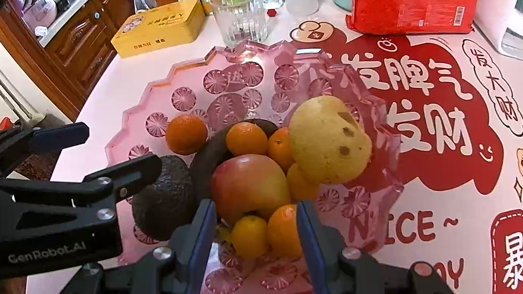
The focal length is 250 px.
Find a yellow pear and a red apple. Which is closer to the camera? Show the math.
Yellow pear: pixel (330, 142), depth ≈ 16.4 cm
Red apple: pixel (251, 187), depth ≈ 19.1 cm
Comparison: 16.4 < 19.1
Closer: yellow pear
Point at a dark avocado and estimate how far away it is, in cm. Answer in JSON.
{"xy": [168, 203], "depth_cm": 18.3}
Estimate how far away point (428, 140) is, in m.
0.245
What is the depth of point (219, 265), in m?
0.187
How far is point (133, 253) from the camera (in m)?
0.173
